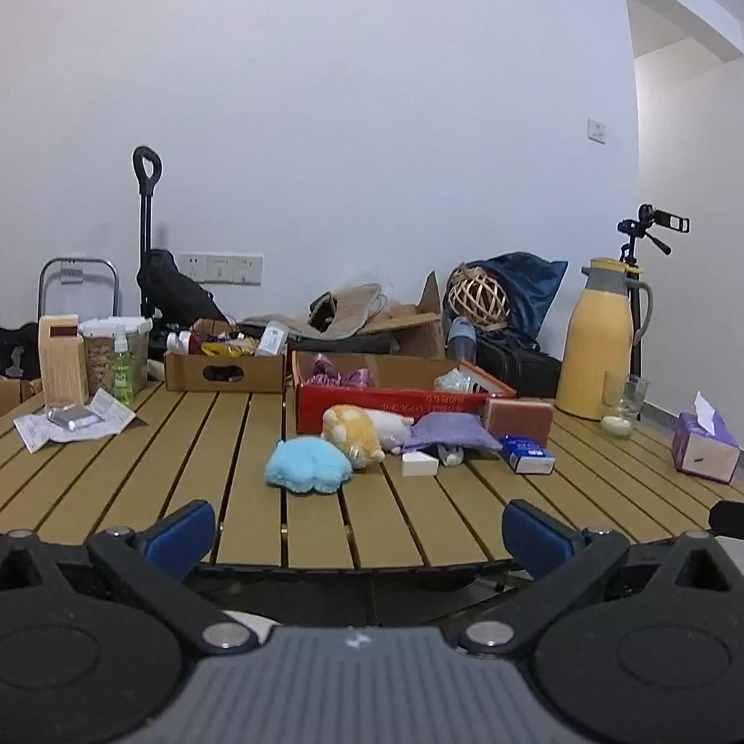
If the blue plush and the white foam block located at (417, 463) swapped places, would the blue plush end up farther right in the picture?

yes

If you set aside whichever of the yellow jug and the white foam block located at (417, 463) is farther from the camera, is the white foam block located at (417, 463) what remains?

yes

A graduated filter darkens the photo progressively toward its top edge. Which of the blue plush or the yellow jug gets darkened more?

the yellow jug

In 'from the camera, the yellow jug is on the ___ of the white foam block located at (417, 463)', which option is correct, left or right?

right

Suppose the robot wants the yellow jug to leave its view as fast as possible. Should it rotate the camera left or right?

left

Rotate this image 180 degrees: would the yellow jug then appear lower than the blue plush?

yes

